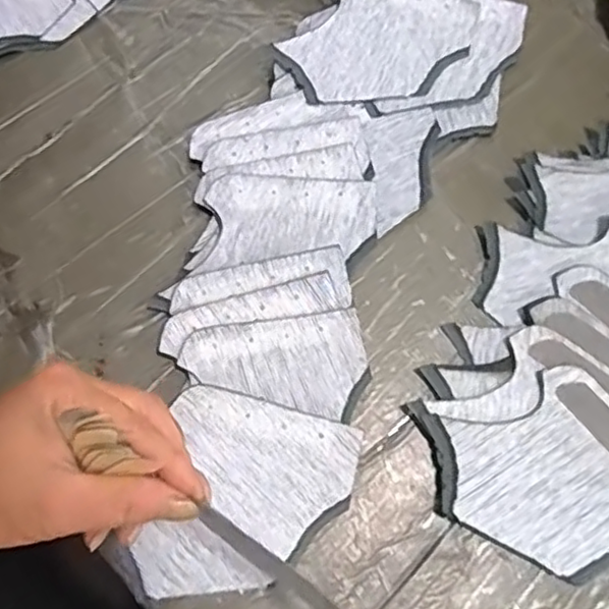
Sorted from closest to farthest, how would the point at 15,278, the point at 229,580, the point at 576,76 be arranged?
the point at 229,580, the point at 15,278, the point at 576,76

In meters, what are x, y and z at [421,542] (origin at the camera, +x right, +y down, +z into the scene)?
(0.060, 0.123, 0.368)

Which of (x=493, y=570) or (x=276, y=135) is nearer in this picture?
(x=493, y=570)

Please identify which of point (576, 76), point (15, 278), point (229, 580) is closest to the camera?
point (229, 580)

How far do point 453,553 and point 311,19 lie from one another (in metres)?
0.335

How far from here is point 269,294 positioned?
38.4 centimetres

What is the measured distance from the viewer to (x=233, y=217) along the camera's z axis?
397 mm

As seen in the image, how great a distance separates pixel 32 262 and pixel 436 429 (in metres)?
0.254

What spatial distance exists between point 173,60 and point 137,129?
0.059 metres

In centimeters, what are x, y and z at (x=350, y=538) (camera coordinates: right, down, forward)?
(2.3, 12.1, 36.5)

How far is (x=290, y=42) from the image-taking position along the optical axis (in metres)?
0.421

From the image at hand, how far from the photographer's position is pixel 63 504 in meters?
0.271

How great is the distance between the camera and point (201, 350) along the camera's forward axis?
37.6cm

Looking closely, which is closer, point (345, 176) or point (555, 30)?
point (345, 176)

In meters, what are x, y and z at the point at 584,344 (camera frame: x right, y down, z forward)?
(0.157, 0.021, 0.390)

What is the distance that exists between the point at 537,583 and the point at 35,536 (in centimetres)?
25.1

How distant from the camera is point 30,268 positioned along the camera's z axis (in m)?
0.388

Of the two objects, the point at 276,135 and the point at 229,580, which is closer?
the point at 229,580

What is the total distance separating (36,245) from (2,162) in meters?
0.063

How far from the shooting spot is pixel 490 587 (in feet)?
1.195

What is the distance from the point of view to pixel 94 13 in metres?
0.437

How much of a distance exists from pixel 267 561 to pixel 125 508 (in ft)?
0.212

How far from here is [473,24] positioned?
1.464 feet
